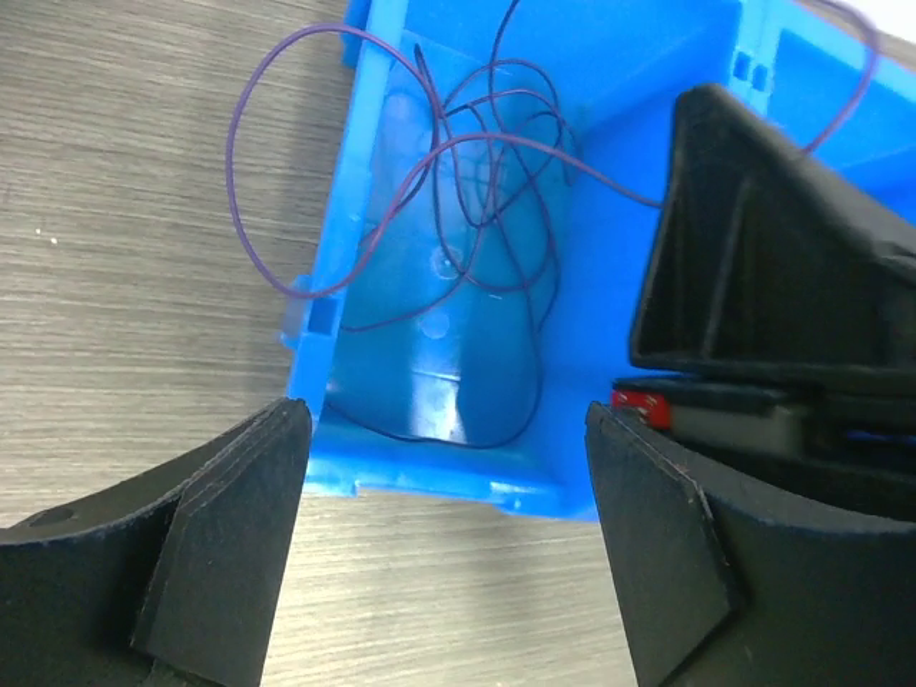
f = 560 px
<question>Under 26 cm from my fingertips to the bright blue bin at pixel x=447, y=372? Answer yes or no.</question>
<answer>yes</answer>
